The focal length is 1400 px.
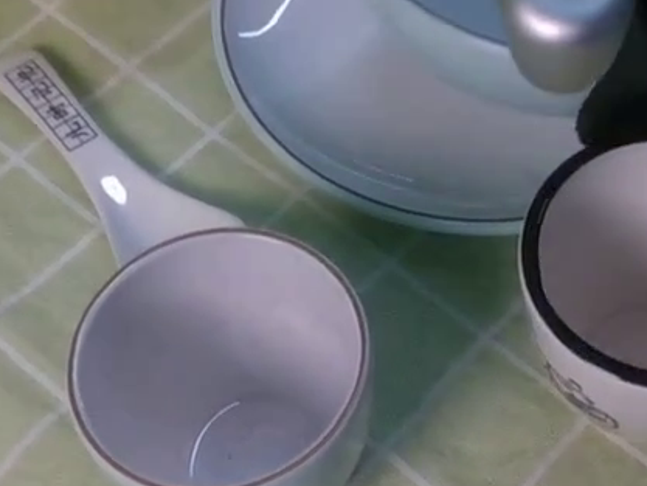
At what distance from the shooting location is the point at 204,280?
0.383 metres

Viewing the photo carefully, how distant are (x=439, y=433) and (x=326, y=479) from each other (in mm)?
60

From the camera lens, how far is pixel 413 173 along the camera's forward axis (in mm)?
450

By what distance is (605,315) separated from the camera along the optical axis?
16.42 inches

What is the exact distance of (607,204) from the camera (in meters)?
0.379

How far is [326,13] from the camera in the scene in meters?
0.488

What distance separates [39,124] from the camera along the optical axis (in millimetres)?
477

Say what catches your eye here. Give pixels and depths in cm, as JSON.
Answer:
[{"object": "plain green-rimmed plate", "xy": [294, 72], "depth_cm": 47.4}]

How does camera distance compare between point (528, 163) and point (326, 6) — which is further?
point (326, 6)

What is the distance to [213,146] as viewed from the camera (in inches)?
18.68

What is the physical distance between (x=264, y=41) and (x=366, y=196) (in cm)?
7.4

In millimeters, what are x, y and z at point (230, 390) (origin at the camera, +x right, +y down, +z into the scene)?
(-27, 43, 420)

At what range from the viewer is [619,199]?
14.93 inches

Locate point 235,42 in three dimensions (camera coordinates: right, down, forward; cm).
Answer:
(-2.9, -6.6, 47.5)

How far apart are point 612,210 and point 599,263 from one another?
0.065 feet

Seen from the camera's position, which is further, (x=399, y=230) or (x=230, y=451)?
(x=399, y=230)

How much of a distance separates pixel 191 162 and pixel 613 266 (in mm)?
149

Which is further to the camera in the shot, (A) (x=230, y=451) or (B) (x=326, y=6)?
(B) (x=326, y=6)
